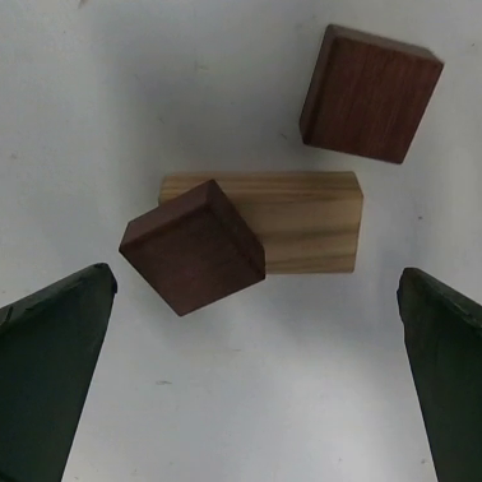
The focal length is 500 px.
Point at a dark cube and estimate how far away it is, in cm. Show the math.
Pixel: (194, 245)
Endpoints: (146, 280), (244, 222)
Apparent span = √((244 - 146)² + (280 - 222)²) = 114 px
True span ≈ 3.1 cm
Depth = focal length · true span / apparent span = 500 · 3.1 / 114 = 13.6 cm
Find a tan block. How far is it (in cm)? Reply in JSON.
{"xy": [293, 218], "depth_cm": 14.7}
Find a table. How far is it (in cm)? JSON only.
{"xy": [8, 64], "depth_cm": 13.3}
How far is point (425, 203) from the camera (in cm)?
16.2
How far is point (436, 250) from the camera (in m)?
0.17
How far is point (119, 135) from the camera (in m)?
0.15
